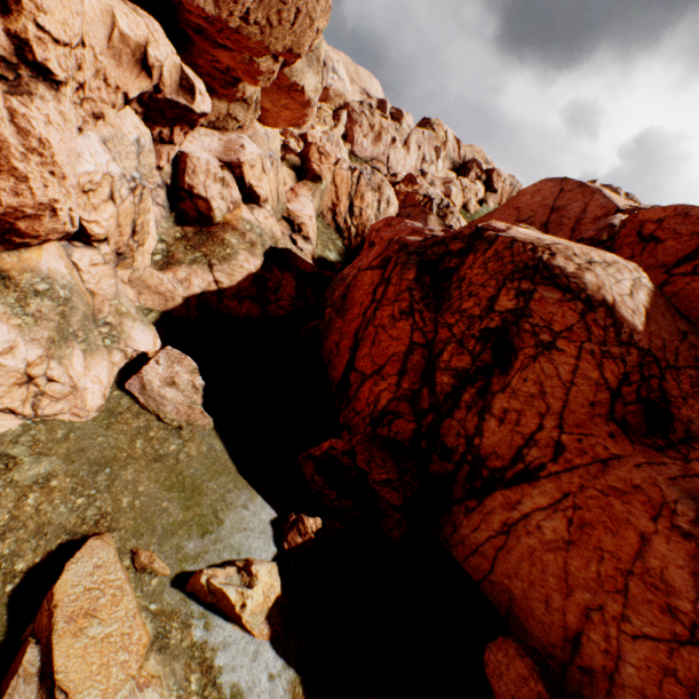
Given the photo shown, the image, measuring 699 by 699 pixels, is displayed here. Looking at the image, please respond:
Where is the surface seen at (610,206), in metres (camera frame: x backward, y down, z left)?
(-32.09, -12.52, -22.73)

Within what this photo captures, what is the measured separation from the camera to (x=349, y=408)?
1761cm

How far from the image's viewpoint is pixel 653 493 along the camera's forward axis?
38.3ft

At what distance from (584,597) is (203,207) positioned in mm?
24923

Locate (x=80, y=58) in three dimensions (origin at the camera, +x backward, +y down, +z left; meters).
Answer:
(-9.70, -7.89, 7.30)

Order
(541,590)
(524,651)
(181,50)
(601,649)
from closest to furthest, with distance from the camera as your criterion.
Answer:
1. (524,651)
2. (601,649)
3. (541,590)
4. (181,50)

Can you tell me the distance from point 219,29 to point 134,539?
19.0 meters

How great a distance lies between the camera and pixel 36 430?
419 inches

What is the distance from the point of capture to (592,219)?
32.7 meters

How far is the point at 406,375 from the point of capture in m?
15.8

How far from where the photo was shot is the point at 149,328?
1533 cm

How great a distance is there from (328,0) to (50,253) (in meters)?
19.1

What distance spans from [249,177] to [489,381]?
64.0 ft

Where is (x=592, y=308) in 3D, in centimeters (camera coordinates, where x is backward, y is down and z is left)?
(-1325, -150, -870)

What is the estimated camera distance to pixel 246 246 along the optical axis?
73.3 ft

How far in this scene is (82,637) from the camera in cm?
739

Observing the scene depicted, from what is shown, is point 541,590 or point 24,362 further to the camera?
point 541,590

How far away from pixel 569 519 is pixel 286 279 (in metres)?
19.4

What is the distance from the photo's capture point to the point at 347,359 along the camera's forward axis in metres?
19.4

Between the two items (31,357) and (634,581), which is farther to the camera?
(634,581)

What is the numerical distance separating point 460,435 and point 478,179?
224 feet

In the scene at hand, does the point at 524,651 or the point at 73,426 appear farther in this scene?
the point at 73,426

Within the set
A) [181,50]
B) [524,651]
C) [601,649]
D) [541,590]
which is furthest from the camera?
[181,50]
